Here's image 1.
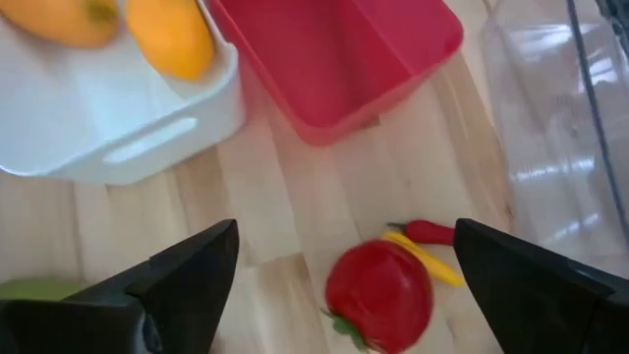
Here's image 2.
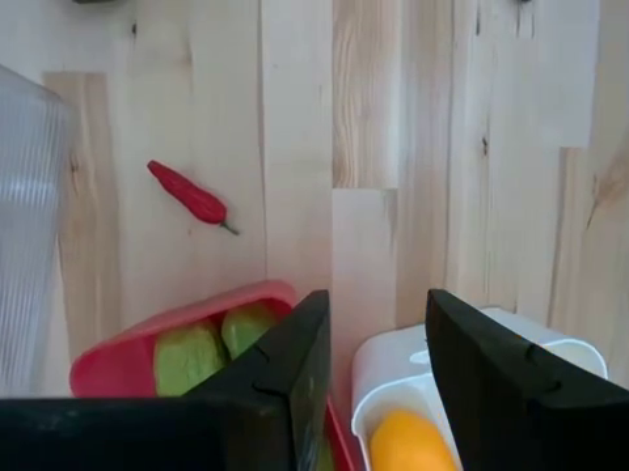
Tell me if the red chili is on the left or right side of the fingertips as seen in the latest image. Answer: Left.
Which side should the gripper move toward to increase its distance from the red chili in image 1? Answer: Left.
